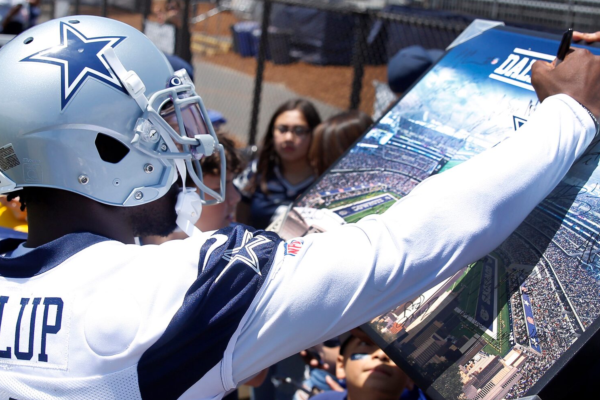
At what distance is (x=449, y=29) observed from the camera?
6493mm

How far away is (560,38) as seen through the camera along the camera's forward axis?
184 centimetres

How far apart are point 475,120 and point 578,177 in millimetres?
372

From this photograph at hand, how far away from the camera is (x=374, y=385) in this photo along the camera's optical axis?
2322 millimetres

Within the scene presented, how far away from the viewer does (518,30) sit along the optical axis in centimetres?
204

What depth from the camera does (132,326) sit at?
4.13 feet

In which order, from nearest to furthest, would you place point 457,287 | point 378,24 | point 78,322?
point 78,322 → point 457,287 → point 378,24

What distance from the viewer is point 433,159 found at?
1839 millimetres

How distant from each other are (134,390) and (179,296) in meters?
0.20

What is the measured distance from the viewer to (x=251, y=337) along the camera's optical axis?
51.6 inches

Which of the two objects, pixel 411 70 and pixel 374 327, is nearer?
pixel 374 327

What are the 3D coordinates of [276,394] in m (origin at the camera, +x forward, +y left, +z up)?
(4.00, 0.13, -1.15)

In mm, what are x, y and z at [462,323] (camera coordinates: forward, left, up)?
(1535, -366, -279)

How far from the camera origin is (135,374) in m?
1.27

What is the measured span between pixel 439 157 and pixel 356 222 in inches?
17.1

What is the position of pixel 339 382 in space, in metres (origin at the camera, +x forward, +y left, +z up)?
(3.28, -0.19, -0.88)

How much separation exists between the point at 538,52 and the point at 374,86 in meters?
5.68

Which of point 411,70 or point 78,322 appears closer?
point 78,322

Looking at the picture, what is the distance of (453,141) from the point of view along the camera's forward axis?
183cm

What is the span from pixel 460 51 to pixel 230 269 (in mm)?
1194

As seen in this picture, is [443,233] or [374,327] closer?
[443,233]

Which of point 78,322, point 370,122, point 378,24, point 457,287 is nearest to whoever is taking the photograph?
point 78,322

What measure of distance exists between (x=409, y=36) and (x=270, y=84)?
2.95 metres
